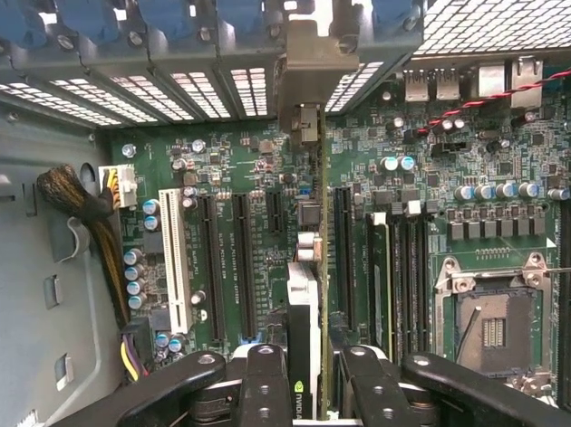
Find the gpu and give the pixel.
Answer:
(304, 299)

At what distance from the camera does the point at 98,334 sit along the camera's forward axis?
19.6 cm

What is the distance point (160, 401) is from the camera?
8.2 centimetres

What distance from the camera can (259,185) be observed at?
0.715 feet

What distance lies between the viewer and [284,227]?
220 millimetres

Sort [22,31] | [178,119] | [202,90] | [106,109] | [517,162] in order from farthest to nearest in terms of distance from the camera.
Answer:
1. [517,162]
2. [178,119]
3. [106,109]
4. [202,90]
5. [22,31]

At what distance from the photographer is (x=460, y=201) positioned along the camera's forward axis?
0.730ft

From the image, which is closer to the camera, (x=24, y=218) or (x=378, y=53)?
(x=378, y=53)

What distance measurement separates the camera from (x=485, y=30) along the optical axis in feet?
0.500

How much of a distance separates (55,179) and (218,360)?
10.7cm

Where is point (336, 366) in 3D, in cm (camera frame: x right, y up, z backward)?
(1.6, -4.7, -10.8)

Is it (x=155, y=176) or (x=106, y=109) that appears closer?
(x=106, y=109)

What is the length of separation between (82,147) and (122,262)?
71 mm

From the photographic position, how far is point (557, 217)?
22.6 cm

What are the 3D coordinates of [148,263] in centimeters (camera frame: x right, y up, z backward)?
(-8.5, -3.1, -21.9)

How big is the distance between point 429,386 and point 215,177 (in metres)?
0.163

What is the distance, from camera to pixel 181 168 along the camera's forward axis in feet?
0.678

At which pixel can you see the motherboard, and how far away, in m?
(229, 168), 0.217 m

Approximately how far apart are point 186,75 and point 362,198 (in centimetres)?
13.2
